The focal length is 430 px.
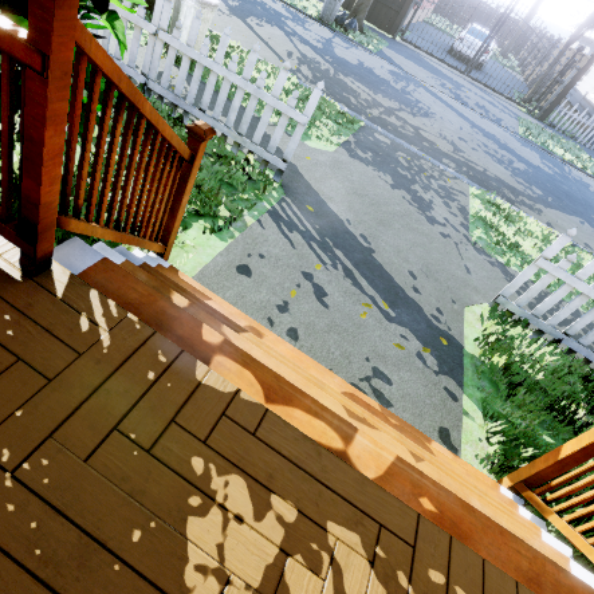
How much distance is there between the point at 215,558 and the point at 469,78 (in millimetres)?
20037

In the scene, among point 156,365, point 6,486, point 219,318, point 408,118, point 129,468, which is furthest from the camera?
point 408,118

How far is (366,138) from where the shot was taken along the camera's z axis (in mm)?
7500

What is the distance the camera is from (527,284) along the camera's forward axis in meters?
5.91

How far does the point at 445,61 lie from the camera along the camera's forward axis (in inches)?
703

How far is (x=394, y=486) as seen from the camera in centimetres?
190

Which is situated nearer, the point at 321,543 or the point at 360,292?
the point at 321,543

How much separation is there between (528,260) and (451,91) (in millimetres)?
10086

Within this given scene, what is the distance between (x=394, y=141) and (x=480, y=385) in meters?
5.82

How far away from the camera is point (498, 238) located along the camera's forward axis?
6731 mm

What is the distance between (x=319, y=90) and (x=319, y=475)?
3757 millimetres

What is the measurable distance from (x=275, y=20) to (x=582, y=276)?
35.1ft

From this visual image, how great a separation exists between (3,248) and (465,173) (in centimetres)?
867

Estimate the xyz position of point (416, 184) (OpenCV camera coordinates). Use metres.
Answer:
(1.88, -1.82, 6.85)

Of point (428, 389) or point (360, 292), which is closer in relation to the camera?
point (428, 389)

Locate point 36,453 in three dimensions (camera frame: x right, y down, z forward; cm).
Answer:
(-82, 49, 134)

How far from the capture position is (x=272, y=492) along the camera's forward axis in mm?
1601

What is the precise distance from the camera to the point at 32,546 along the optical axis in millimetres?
1197

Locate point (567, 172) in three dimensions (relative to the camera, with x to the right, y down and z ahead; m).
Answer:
(7.81, -3.68, 12.75)

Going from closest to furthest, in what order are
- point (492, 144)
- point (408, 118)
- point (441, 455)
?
point (441, 455) → point (408, 118) → point (492, 144)

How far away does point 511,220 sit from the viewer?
298 inches

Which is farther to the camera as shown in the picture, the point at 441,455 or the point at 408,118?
the point at 408,118

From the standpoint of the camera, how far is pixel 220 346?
1967 millimetres
